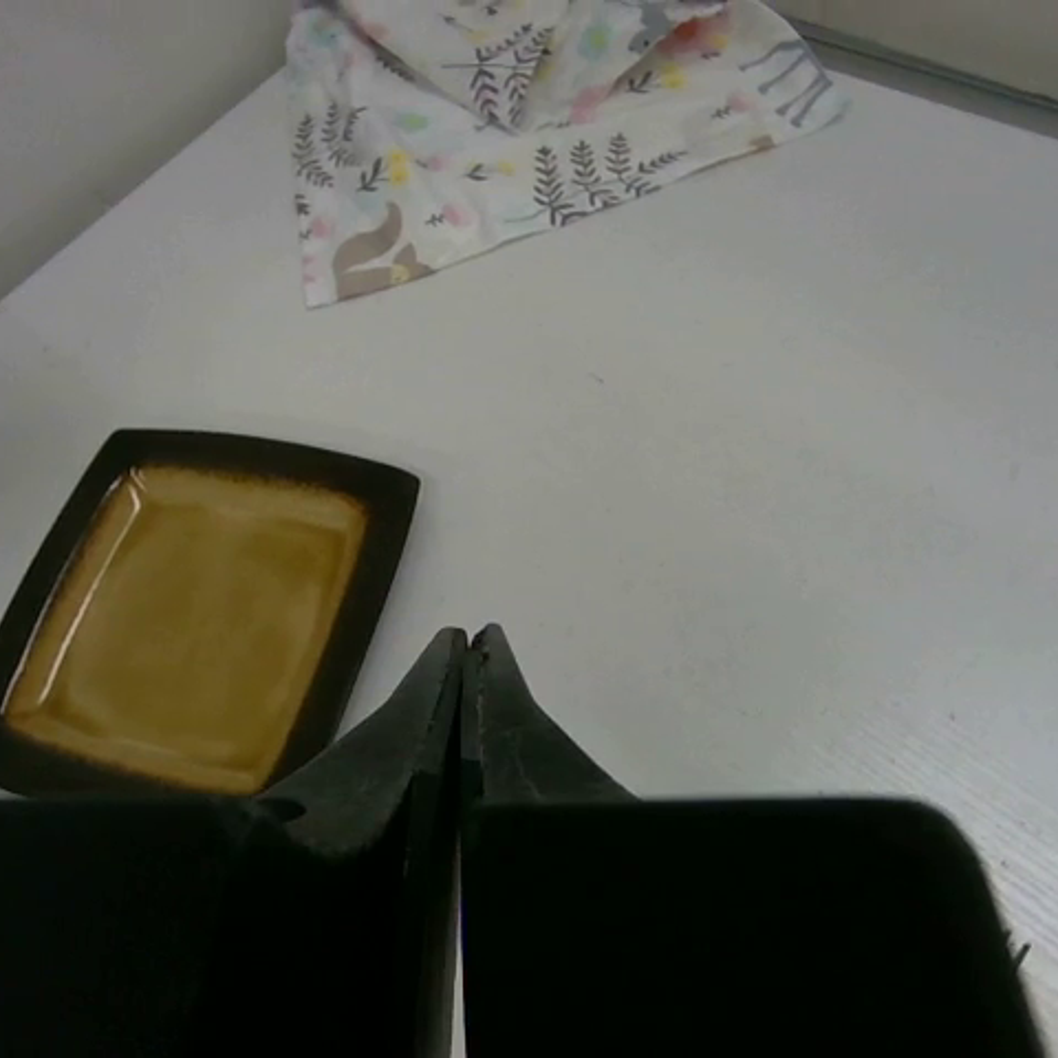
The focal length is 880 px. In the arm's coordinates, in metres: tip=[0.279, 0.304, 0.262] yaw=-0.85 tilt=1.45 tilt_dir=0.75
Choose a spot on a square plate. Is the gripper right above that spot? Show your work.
Square plate: pixel (192, 620)
Spot straight below the gripper: (612, 899)
Error right in the image ≈ -0.199 m
Error up in the image ≈ 0.136 m
Image right, in the arm's axes = (cos(yaw), sin(yaw)) = (cos(-0.85), sin(-0.85)) = (0.660, -0.751)
Image up, in the arm's axes = (-sin(yaw), cos(yaw)) = (0.751, 0.660)
Move = error right × image right + error up × image up = -0.199 × (0.660, -0.751) + 0.136 × (0.751, 0.660) = (-0.029, 0.239) m
New position = tip + move = (0.279, 0.304) + (-0.029, 0.239) = (0.250, 0.543) m
Distance to move = √((-0.029)² + 0.239²) = 0.241 m
Lined up (within 0.02 m)? 0.241 ≥ 0.02, so no
